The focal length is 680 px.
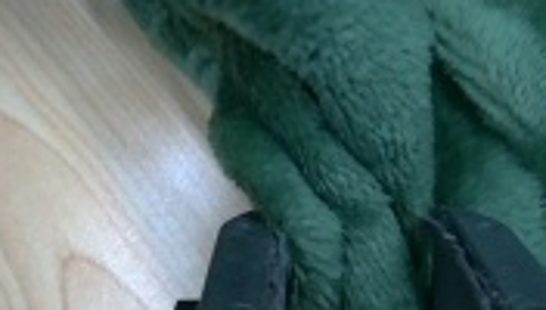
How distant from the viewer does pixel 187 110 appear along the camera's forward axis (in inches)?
7.14

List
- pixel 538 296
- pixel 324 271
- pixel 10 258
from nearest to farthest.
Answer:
pixel 538 296 < pixel 324 271 < pixel 10 258

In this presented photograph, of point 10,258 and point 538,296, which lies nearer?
point 538,296

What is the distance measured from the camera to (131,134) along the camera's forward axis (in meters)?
0.176

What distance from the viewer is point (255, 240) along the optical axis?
9.4 cm

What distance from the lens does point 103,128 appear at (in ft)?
0.582

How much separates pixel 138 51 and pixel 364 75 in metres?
0.107

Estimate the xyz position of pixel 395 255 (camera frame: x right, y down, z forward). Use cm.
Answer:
(1.8, 1.5, 9.8)

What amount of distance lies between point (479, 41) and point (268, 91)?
0.036m

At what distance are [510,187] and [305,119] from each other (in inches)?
1.42

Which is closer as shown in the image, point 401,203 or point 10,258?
point 401,203

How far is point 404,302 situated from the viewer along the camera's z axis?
0.096m

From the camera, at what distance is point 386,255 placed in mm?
97

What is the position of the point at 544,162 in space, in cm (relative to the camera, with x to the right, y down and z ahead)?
(4.4, 0.1, 10.8)

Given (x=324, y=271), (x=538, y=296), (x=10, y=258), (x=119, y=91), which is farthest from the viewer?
(x=119, y=91)

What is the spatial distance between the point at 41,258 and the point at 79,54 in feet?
0.202

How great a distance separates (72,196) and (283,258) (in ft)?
0.292

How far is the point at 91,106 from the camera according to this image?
18.1cm

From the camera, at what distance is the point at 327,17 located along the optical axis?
10.1 centimetres

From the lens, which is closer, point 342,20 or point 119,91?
point 342,20

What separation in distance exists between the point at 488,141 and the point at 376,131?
2.5 centimetres

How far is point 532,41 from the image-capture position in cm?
12.0

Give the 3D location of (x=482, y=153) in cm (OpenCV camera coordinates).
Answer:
(3.5, 0.0, 11.3)
